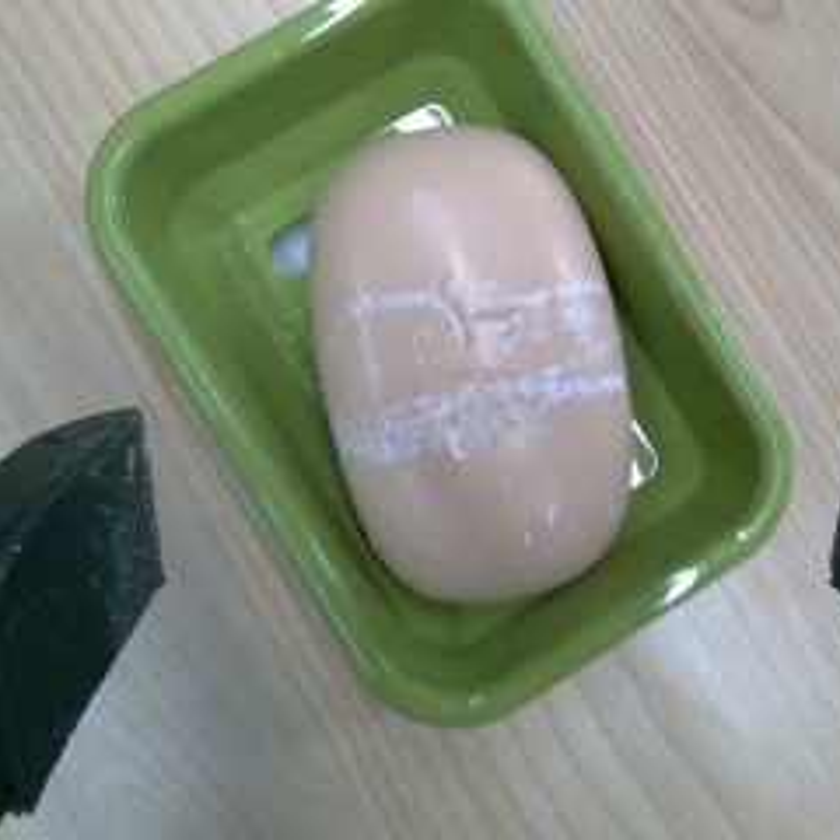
Ignoring the half of the frame that the part of the soap dish located at 148,194 is missing from, which half remains to look at, left or right?
left
Which direction, left or right, would a camera pan that heads away from the soap dish located at 148,194?
right
